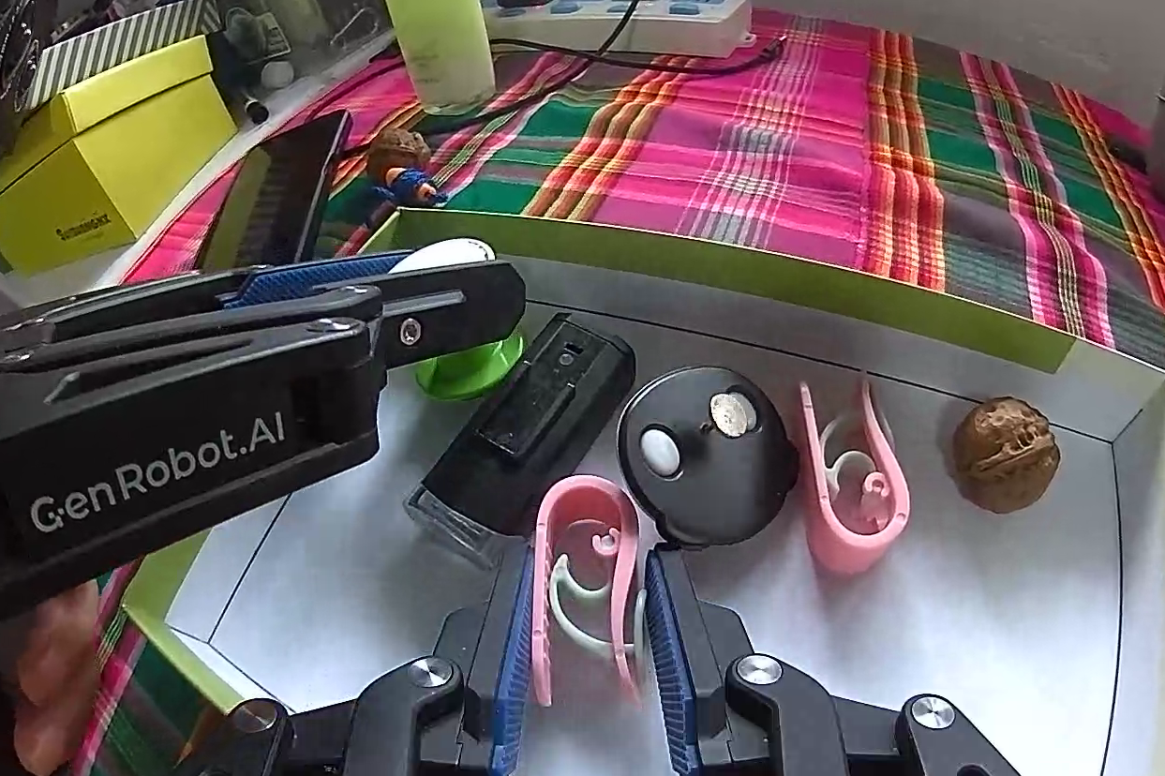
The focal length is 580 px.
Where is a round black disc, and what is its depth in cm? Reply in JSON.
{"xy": [708, 455], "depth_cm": 12.3}
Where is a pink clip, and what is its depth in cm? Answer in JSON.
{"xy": [586, 586], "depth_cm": 11.9}
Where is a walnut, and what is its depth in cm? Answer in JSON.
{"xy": [1005, 455], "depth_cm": 10.6}
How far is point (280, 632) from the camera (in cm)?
13.2
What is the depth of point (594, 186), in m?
0.22
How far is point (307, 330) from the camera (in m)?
0.07
